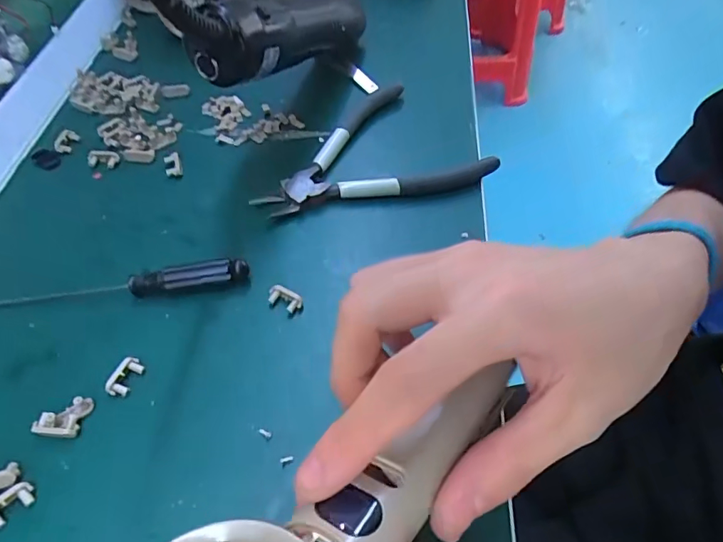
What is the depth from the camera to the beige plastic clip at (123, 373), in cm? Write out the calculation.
Edges: (138, 358), (110, 395)
Actual size across the view: about 2.2 cm
Size in pixels = sqrt((138 - 110)^2 + (395 - 358)^2) = 46 px
Focal length: about 480 px
Depth = focal length * actual size / size in pixels = 480 * 2.2 / 46 = 23.0 cm
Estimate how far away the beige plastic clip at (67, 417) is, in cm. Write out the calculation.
Edges: (31, 433), (94, 403)
Actual size across the view: about 3.1 cm
Size in pixels = sqrt((94 - 31)^2 + (433 - 403)^2) = 70 px
Depth = focal length * actual size / size in pixels = 480 * 3.1 / 70 = 21.3 cm
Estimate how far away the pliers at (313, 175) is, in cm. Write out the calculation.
Edges: (249, 202), (500, 164)
Actual size across the view: about 17.5 cm
Size in pixels = sqrt((500 - 249)^2 + (202 - 164)^2) = 254 px
Depth = focal length * actual size / size in pixels = 480 * 17.5 / 254 = 33.1 cm
